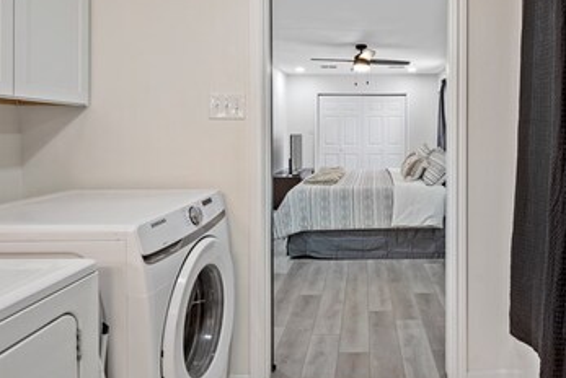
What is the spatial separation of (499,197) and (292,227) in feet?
7.58

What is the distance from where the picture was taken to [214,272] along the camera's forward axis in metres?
1.76

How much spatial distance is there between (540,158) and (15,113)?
2256 millimetres

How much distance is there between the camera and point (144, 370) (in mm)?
1343

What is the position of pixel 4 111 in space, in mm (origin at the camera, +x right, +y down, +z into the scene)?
(-1173, -357, 2034)

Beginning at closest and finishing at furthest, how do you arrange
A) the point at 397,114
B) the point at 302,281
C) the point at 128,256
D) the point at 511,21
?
the point at 128,256 < the point at 511,21 < the point at 302,281 < the point at 397,114

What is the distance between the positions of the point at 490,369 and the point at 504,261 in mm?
499

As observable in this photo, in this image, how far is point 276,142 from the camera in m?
7.16

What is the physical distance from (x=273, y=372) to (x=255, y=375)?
16 cm

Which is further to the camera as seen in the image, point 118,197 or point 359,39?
point 359,39

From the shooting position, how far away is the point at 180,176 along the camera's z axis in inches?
78.3

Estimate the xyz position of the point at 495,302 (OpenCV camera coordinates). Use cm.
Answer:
(99, 53, 180)

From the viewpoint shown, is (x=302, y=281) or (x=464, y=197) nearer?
(x=464, y=197)

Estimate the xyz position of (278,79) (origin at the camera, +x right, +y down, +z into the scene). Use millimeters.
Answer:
(-34, -1894, 6939)

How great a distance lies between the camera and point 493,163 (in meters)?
1.73

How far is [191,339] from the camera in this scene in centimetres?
175

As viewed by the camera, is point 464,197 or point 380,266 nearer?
point 464,197

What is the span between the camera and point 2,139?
2.03 metres

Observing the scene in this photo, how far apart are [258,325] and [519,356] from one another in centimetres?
121

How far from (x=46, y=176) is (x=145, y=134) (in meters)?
0.48

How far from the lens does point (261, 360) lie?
2023 mm

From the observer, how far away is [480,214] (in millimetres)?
1770

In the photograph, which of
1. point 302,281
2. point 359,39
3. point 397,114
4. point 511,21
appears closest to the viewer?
point 511,21
